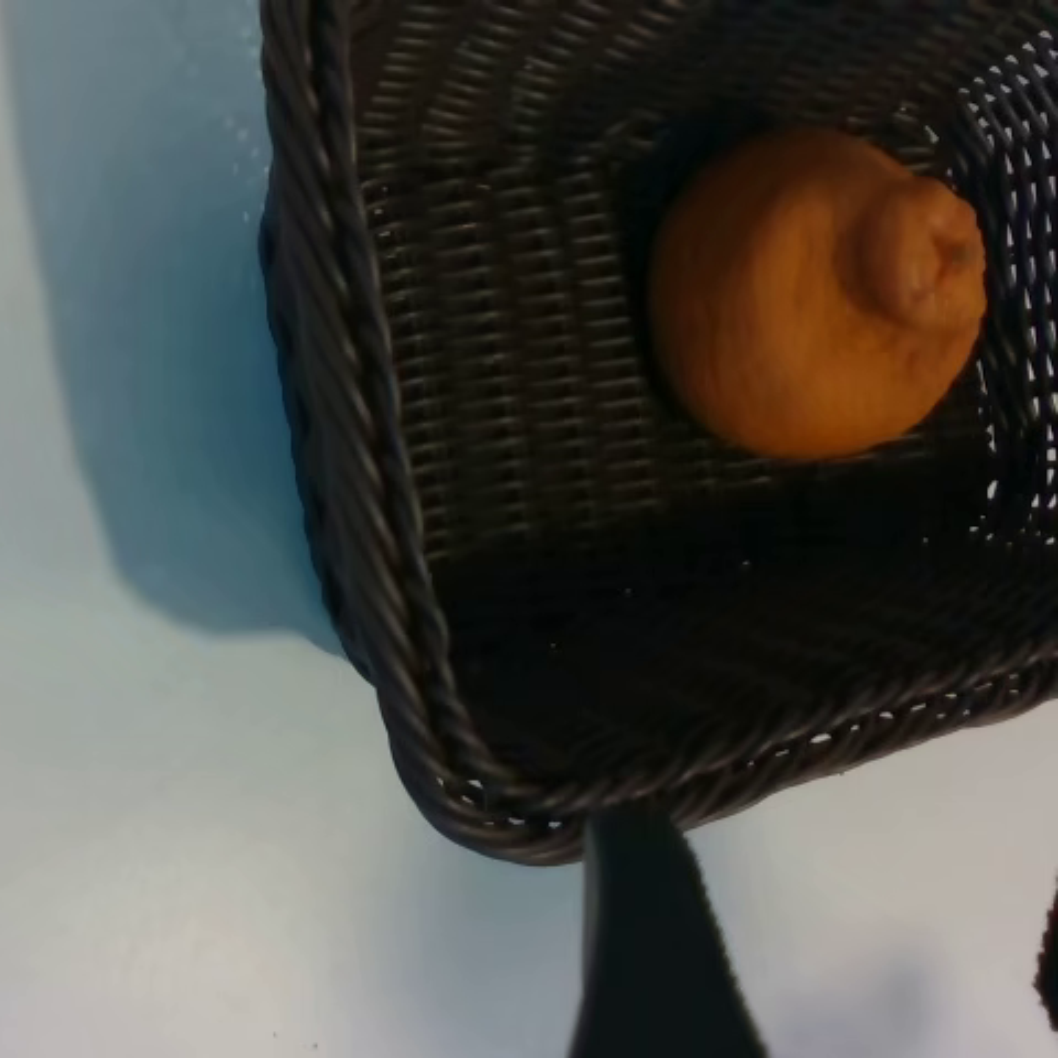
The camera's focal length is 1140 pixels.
Edge to edge, how wide is the orange (mm)?
57 millimeters.
I'd like the distance from the camera to the orange. (in mm)
188 millimeters.
